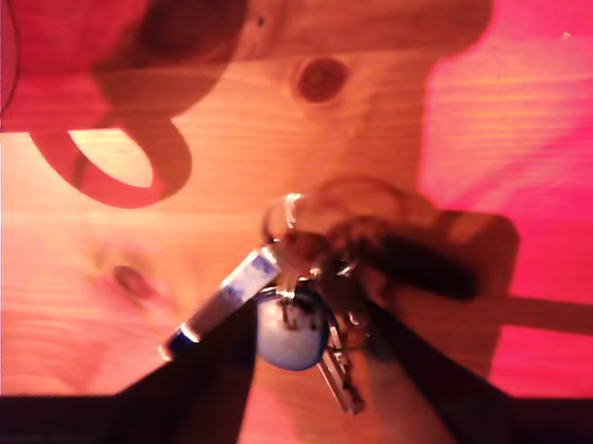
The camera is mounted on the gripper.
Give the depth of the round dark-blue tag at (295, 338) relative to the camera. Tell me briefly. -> Its depth is about 0.127 meters.
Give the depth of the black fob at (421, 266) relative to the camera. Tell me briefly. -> Its depth is about 0.134 meters.
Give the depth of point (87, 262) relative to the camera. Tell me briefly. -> Its depth is about 0.169 meters.
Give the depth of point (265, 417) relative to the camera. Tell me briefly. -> Its depth is about 0.172 meters.
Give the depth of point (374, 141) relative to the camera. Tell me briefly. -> Its depth is about 0.125 meters.
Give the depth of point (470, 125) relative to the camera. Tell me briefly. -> Its depth is about 0.117 meters.
